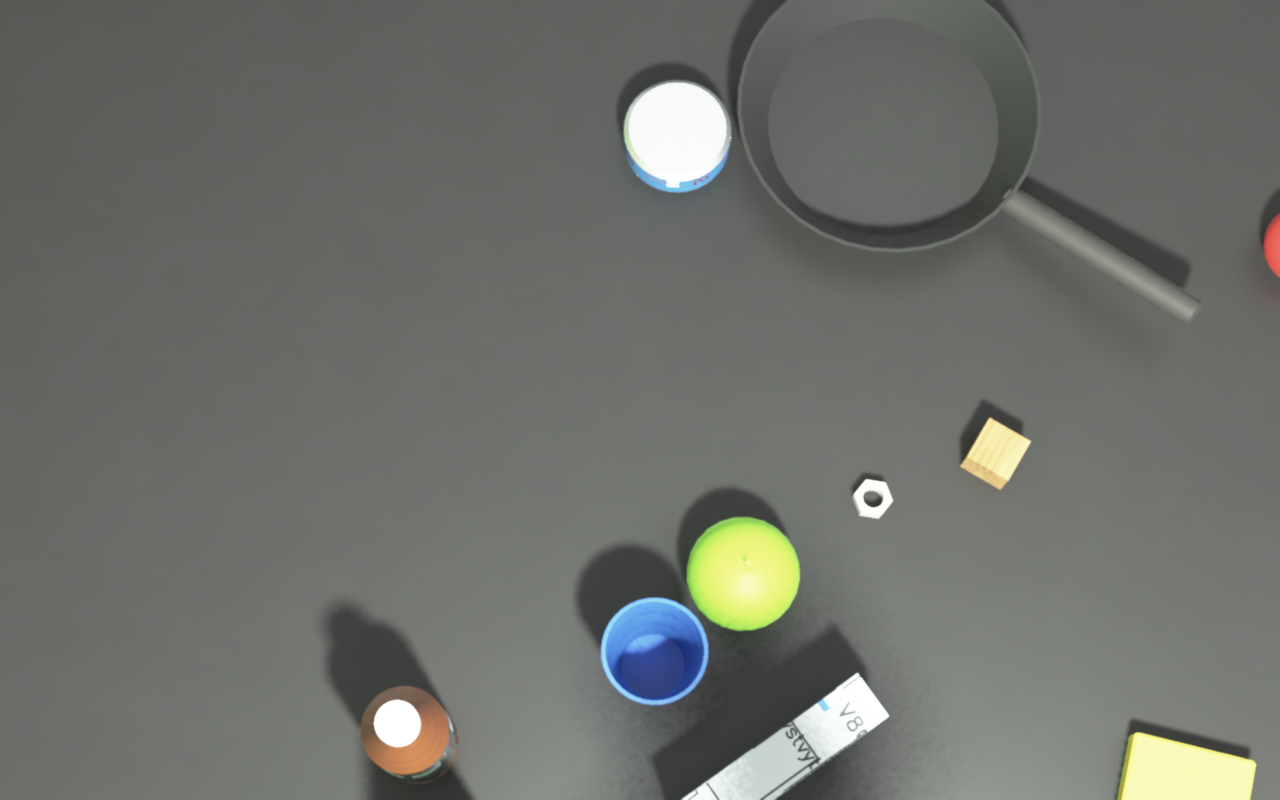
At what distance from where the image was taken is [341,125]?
1.748m

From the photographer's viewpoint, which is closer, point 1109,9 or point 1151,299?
point 1151,299

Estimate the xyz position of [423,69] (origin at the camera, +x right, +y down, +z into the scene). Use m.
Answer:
(-0.176, -0.268, 1.760)

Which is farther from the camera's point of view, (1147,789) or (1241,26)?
(1241,26)

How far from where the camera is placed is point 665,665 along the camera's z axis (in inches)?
64.71

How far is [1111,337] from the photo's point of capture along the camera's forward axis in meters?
1.712

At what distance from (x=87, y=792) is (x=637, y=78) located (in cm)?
70.4

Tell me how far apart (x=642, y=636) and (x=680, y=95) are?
1.404ft

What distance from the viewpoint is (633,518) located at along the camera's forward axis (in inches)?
65.92

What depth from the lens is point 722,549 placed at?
1595 mm

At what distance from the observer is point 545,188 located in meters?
1.737

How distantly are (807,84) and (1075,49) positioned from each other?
0.222 metres

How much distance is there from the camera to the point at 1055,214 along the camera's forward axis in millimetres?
1684

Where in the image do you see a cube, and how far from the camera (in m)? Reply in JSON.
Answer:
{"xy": [995, 453], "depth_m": 1.653}

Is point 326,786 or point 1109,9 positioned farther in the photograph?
point 1109,9

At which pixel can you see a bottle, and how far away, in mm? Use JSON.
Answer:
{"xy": [409, 735], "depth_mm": 1470}

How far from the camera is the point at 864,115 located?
175.0 cm

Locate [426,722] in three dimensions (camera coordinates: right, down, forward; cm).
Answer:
(-14.7, 22.3, 149.9)

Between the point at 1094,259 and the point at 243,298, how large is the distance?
26.16 inches
